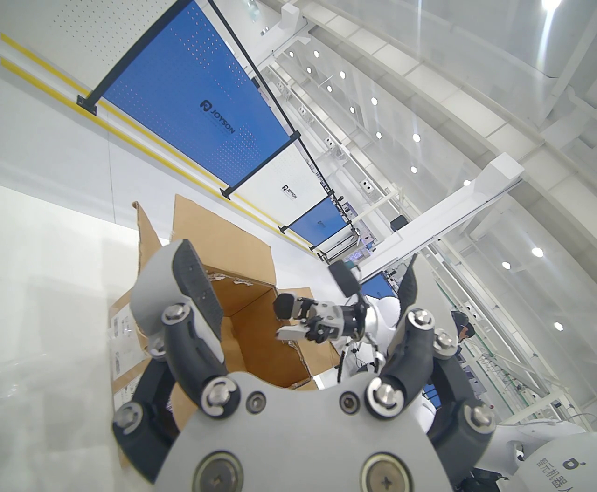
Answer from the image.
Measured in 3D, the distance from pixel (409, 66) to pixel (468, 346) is 9.14 m.
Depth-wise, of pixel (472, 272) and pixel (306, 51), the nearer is pixel (472, 272).
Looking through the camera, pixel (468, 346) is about 6.73 m away.
